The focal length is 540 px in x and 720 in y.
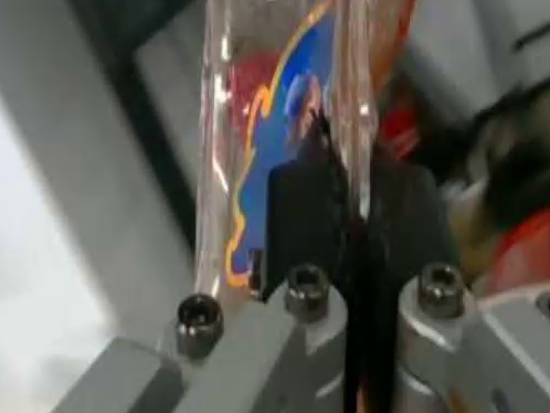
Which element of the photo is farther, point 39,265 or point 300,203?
point 39,265

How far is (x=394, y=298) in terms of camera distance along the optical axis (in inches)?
3.93

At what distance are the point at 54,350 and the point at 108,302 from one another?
89 mm

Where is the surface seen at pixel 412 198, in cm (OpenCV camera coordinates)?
(3.0, -0.1, 11.7)

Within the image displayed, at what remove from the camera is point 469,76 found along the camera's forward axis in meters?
2.912

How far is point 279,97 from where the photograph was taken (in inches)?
5.92

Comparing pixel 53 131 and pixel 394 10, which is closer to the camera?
pixel 394 10

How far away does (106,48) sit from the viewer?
809 millimetres

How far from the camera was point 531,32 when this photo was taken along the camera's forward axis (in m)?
2.815

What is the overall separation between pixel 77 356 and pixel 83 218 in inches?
5.91

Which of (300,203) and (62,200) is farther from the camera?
(62,200)

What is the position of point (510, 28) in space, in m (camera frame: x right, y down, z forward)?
(1.287, -0.727, 2.838)

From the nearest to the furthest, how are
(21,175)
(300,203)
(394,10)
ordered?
(300,203)
(394,10)
(21,175)

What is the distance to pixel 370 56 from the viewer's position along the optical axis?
0.134m

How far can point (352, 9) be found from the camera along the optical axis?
13.5 centimetres

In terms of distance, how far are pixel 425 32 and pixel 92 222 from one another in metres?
2.387

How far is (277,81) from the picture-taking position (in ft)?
0.498

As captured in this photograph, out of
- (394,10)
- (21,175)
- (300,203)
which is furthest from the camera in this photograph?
(21,175)

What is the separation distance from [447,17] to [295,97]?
9.591ft

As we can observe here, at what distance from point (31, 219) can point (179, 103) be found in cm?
41.7

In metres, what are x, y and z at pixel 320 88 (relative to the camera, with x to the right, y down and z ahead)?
(0.012, -0.023, 0.139)

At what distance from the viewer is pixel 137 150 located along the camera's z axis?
3.153ft

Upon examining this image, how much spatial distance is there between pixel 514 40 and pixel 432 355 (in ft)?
10.219
